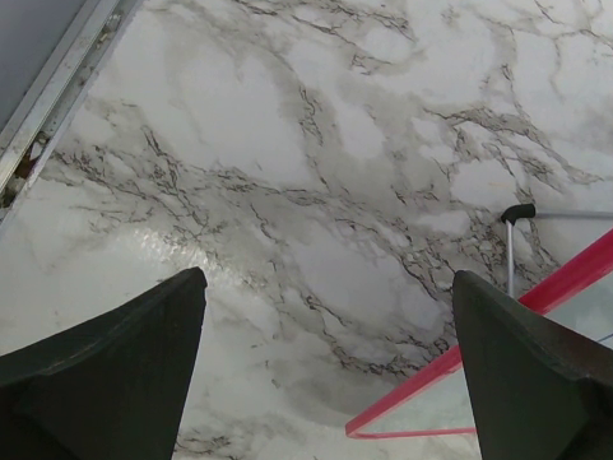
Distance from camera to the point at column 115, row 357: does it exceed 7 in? No
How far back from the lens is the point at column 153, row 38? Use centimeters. 32.1
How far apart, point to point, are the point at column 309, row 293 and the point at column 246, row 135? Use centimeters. 10.9
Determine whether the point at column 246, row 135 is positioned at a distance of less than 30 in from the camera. Yes
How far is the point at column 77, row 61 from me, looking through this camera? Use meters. 0.329
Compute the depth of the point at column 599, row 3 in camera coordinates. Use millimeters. 399
